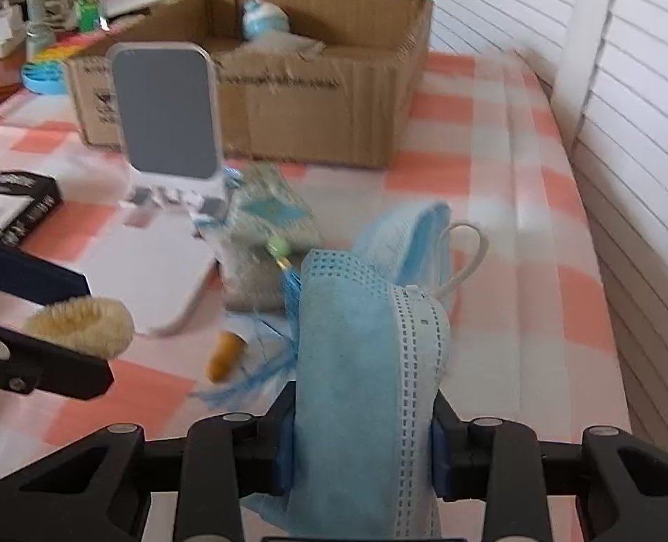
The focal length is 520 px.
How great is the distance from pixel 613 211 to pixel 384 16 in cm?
29.9

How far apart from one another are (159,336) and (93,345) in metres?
0.075

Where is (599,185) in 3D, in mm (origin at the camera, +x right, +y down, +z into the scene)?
(234, -76, 422)

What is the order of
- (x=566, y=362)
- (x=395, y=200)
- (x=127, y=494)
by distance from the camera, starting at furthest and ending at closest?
(x=395, y=200) → (x=566, y=362) → (x=127, y=494)

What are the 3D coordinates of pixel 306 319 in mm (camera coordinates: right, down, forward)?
(-7, 12, 128)

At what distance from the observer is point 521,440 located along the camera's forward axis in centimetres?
8.6

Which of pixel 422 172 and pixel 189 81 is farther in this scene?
pixel 422 172

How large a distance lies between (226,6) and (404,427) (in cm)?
54.3

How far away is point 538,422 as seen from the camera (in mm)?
207

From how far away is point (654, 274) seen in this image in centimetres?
36.1

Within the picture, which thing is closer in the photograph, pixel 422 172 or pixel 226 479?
pixel 226 479

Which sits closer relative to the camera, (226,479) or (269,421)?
(226,479)

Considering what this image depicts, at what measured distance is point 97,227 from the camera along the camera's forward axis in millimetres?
313

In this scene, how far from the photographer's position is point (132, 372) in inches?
9.04

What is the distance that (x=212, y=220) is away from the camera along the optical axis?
0.289m

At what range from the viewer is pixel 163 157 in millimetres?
284

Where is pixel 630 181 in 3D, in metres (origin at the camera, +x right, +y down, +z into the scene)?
(0.240, -0.073, 0.377)

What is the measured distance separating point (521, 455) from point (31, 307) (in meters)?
0.268

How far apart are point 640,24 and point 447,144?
0.188m

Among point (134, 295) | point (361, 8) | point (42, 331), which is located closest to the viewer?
point (42, 331)

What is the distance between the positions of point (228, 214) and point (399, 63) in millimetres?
139

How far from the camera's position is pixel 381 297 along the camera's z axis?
0.422ft

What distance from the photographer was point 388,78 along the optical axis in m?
0.303
